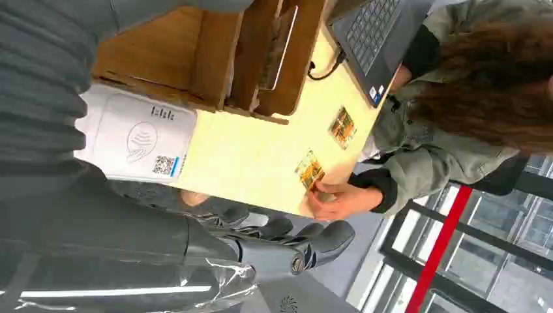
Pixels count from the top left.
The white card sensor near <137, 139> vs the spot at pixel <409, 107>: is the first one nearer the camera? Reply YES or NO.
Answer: YES
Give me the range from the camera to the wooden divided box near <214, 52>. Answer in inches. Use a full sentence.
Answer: The estimated depth of the wooden divided box near <214, 52> from the camera is 9.1 inches.
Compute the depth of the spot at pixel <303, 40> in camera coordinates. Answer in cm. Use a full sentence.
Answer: The camera is separated from the spot at pixel <303, 40> by 22.8 centimeters.
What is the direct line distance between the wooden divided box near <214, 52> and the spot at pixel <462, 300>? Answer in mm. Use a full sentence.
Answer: Between the wooden divided box near <214, 52> and the spot at pixel <462, 300>, the distance is 3331 millimeters.
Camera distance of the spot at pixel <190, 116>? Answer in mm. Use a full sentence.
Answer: From where the picture was taken, the spot at pixel <190, 116> is about 293 millimeters away.
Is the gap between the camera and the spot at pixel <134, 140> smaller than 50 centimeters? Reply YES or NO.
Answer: YES
